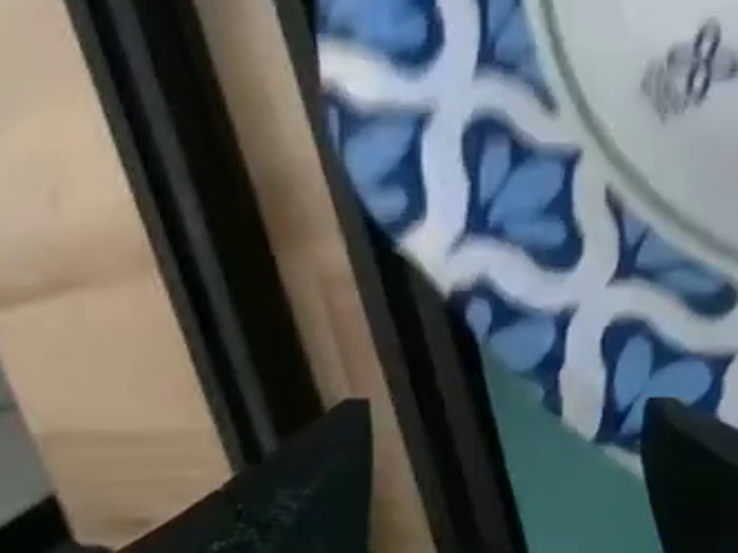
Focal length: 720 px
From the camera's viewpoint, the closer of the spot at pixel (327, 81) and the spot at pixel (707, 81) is the spot at pixel (707, 81).
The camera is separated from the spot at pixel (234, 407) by 7.1 inches.
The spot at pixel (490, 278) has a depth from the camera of 5.9 inches.
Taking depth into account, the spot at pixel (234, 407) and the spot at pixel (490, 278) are 2.9 inches apart.
